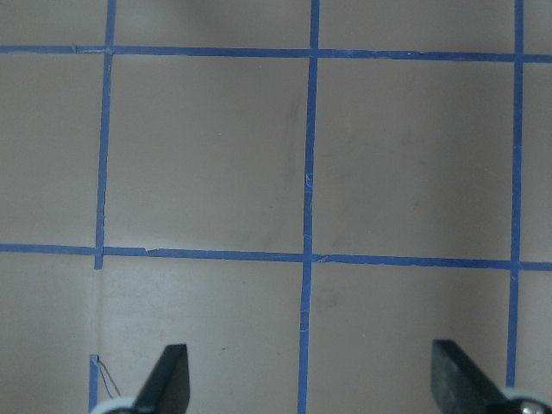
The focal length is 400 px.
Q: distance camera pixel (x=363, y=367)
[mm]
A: Looks like 465 mm.
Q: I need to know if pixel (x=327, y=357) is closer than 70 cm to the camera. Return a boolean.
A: True
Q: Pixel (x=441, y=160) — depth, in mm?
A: Depth: 464 mm.
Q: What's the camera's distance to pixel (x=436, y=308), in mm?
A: 463 mm or so.
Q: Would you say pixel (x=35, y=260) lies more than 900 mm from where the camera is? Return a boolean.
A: False
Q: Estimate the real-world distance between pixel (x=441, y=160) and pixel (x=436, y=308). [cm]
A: I'd say 17.0 cm.
